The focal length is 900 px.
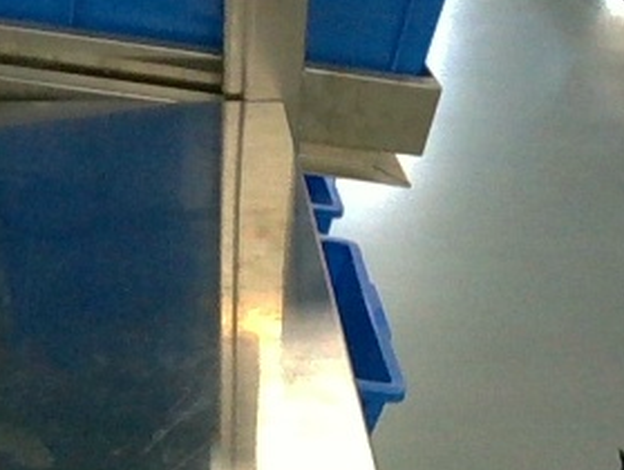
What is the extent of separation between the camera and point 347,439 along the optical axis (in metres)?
0.406

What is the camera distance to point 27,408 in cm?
40.3

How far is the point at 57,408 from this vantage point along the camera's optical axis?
40.5 cm

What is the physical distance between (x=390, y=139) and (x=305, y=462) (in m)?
0.492

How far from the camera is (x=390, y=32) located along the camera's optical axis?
821 mm

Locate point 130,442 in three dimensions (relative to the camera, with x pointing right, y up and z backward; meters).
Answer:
(-0.081, -0.092, -0.390)

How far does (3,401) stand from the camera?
404mm

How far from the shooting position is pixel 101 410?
407 millimetres

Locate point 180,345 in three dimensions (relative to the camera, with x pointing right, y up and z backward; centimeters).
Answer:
(-6.8, -5.7, -45.4)

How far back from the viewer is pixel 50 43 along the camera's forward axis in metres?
0.748

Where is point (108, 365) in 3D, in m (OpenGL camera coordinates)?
(-0.101, -0.065, -0.436)

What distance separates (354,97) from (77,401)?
47.6 cm

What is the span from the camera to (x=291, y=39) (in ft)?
2.369

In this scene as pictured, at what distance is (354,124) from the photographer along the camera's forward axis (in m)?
0.828
